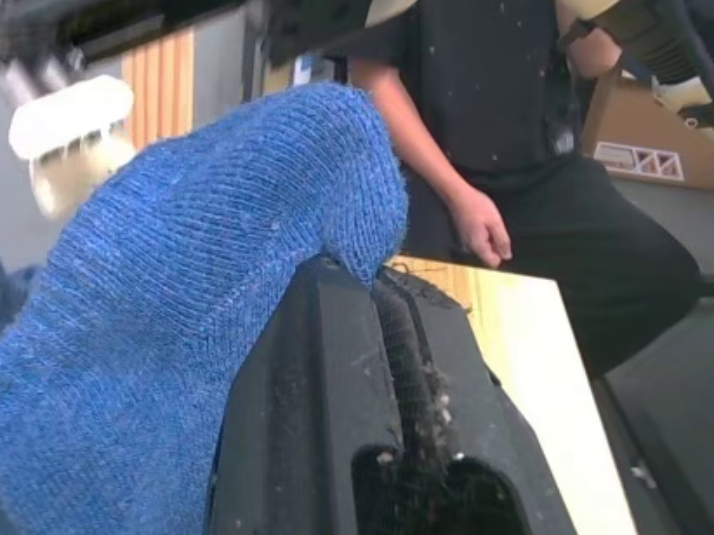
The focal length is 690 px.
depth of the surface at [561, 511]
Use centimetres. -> roughly 6.8 centimetres
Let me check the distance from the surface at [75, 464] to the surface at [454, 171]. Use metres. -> roughly 0.923 metres
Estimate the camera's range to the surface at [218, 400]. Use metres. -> roughly 0.090 metres
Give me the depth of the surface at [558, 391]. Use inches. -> roughly 19.4 inches
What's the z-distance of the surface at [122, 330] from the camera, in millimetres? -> roughly 90 millimetres
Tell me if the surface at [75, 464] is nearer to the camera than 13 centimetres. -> yep
